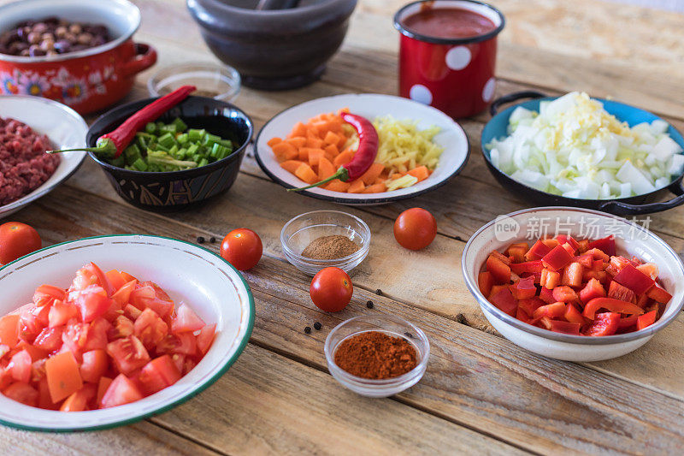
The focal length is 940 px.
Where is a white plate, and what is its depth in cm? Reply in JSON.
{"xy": [369, 112], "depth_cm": 91.8}
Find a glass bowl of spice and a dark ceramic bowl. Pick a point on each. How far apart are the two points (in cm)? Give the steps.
Glass bowl of spice: pixel (377, 354), depth ≈ 65.8 cm
Dark ceramic bowl: pixel (185, 179), depth ≈ 78.3 cm
Difference across the image ≈ 20.1 cm
Depth difference = 78.3 − 65.8 = 12.5 cm
Straight-line distance = √(difference across the image² + depth difference²) = √(20.1² + 12.5²) = 23.7 cm
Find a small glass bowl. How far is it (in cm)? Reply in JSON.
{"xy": [389, 329], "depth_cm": 68.2}
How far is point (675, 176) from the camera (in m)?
0.794
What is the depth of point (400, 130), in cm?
85.6
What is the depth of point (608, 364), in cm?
67.2
